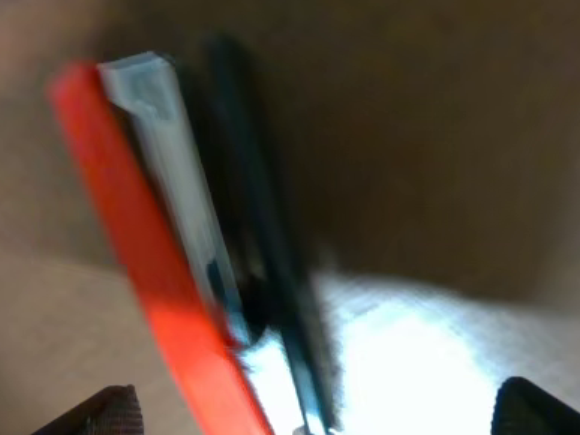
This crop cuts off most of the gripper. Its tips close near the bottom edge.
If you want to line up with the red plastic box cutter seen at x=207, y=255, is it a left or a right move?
left
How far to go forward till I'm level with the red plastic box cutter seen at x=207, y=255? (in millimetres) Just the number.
25
